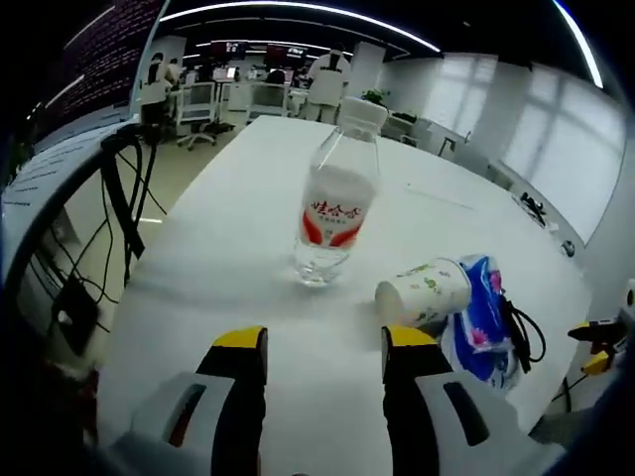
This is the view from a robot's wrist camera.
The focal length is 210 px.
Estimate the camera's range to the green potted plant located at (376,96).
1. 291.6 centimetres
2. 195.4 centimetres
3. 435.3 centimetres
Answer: 1.
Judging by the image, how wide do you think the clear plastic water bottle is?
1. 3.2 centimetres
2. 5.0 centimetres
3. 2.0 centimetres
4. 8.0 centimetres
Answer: 2.
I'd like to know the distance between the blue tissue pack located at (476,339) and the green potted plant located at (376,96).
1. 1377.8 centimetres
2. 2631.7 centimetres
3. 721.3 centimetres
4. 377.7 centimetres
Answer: 4.
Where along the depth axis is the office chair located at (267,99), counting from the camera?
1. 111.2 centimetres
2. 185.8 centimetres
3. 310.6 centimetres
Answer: 2.
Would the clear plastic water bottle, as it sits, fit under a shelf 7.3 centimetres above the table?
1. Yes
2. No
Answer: 2.
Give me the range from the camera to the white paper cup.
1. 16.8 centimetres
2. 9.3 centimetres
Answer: 1.
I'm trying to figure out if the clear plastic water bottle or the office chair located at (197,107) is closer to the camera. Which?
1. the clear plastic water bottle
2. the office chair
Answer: 1.
